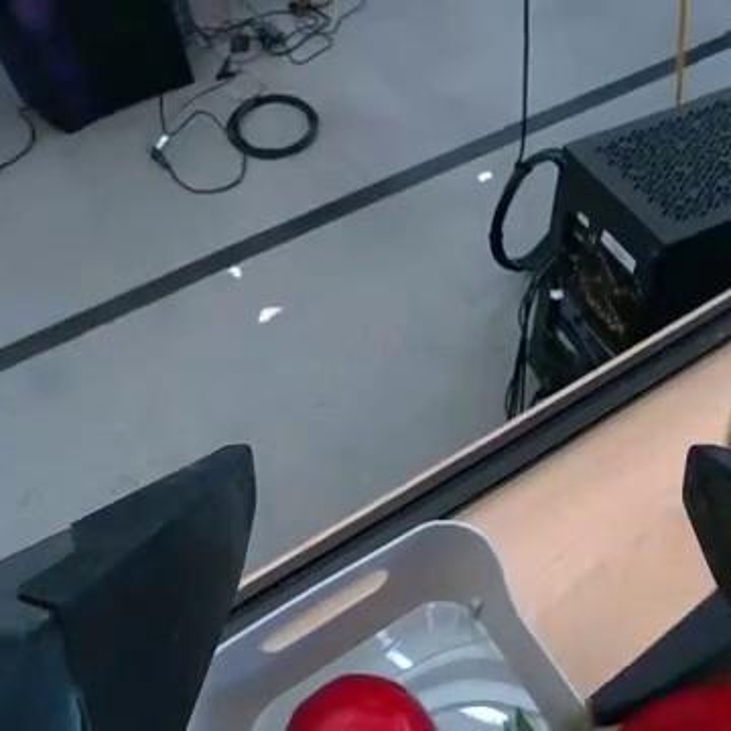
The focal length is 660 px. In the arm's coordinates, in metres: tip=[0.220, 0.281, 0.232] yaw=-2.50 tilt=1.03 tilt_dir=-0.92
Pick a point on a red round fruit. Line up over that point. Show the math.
Red round fruit: at (358, 701)
Spot straight below the gripper: below the picture
Offset right in the picture ~ -0.036 m
Offset up in the picture ~ 0.010 m
Picture right, in the arm's axes = (cos(yaw), sin(yaw)) = (cos(-2.50), sin(-2.50)) = (-0.801, -0.598)
Picture up, in the arm's axes = (-sin(yaw), cos(yaw)) = (0.598, -0.801)
Move = offset right * picture right + offset up * picture up = -0.036 * (-0.801, -0.598) + 0.010 * (0.598, -0.801) = (0.035, 0.014) m
Goal = tip + move = (0.220, 0.281) + (0.035, 0.014) = (0.255, 0.295) m
Length of the move = sqrt(0.035**2 + 0.014**2) = 0.038 m
Lined up before the move (within 0.02 m)? 0.038 >= 0.02, so no
